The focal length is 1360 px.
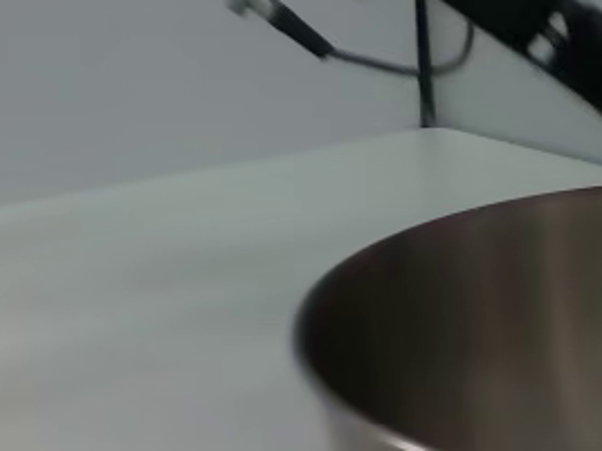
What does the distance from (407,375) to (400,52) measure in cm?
65.5

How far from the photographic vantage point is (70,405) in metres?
0.566

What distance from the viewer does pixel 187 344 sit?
62.4cm

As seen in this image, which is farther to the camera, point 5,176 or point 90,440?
point 5,176

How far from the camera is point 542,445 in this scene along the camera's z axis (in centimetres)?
41.6

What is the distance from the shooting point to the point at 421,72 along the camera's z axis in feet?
3.421

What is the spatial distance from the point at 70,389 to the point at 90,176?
37.5cm

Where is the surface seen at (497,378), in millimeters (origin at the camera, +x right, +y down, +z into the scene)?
(60, 47, 419)

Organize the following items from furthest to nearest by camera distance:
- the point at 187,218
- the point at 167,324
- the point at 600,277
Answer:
the point at 187,218 > the point at 167,324 > the point at 600,277

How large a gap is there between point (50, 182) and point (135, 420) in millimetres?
412

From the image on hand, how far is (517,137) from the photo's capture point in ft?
3.161

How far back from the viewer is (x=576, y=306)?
0.430 m

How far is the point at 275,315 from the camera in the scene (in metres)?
0.654

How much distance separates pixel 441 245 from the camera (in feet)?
1.383

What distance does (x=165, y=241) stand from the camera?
79.8cm

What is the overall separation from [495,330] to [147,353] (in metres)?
0.232

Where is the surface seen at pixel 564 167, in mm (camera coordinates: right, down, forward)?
(176, -39, 900)

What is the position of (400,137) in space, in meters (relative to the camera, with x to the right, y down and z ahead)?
(0.076, -0.067, 1.036)

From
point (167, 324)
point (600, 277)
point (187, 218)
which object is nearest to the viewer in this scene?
point (600, 277)

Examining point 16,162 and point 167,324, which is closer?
point 167,324

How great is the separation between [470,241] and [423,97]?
637 mm

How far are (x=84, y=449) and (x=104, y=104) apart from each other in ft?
1.477

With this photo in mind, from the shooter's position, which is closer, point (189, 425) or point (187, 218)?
point (189, 425)
